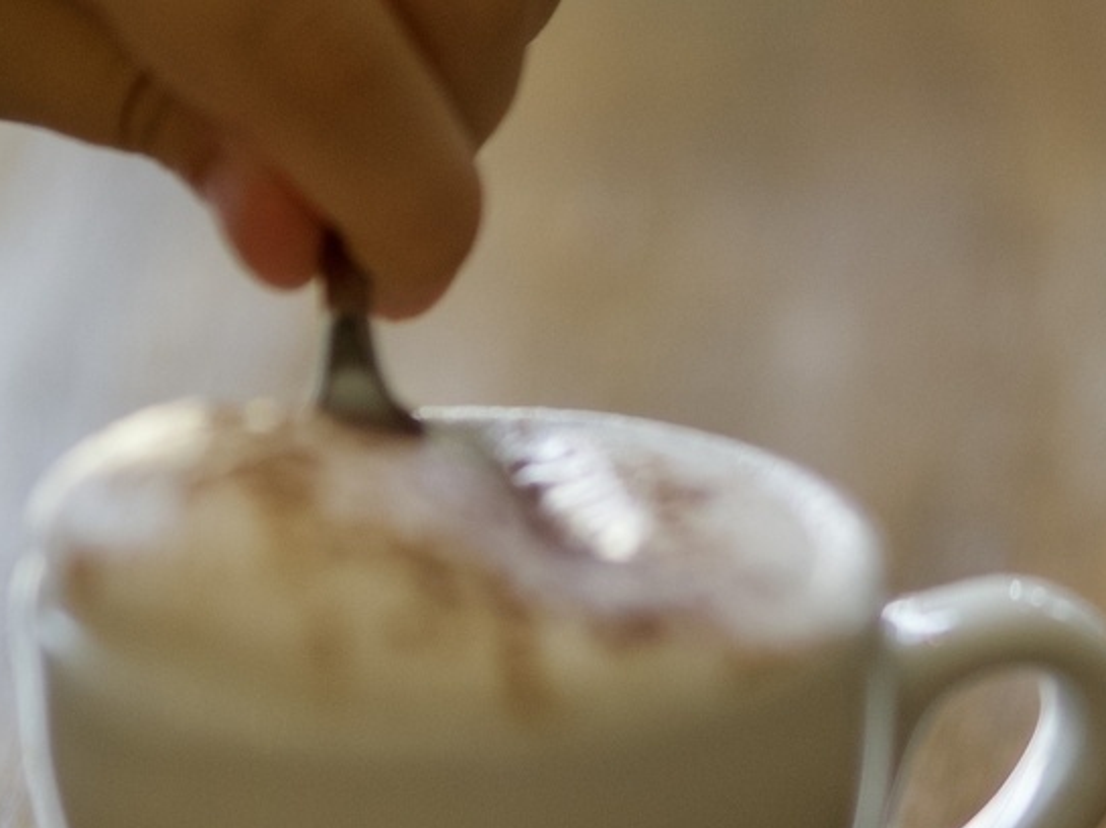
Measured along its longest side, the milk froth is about 61 mm.
